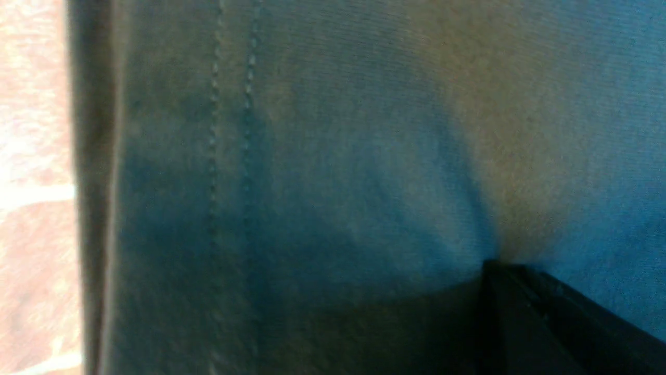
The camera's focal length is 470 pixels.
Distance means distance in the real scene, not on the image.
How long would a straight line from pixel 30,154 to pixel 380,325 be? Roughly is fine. approximately 3 inches
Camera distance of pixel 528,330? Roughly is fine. approximately 4 inches
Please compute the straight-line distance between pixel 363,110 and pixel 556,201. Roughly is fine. approximately 2 inches
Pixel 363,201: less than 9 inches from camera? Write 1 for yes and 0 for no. 1
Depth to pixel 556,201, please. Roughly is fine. approximately 4 inches
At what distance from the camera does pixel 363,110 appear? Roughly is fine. approximately 4 inches
